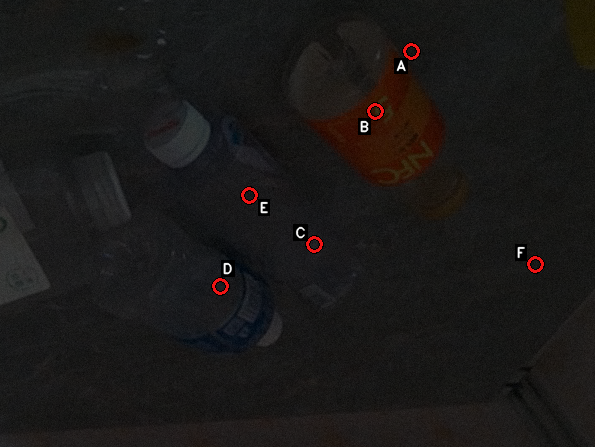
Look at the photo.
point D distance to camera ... 38.9 cm
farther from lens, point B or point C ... Point C
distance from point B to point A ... 8.3 cm
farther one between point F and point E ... Point F
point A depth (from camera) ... 40.2 cm
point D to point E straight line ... 6.2 cm
